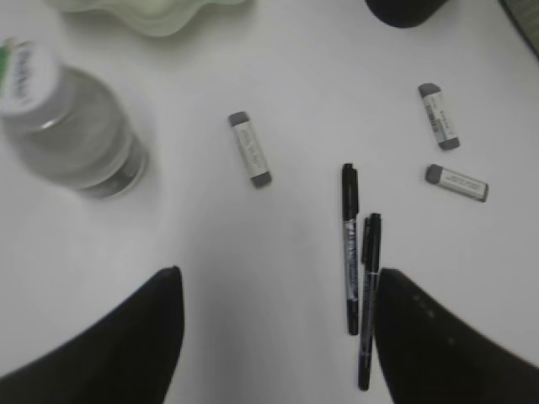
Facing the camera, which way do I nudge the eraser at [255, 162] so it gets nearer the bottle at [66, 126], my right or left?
right
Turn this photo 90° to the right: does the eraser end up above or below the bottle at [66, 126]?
below
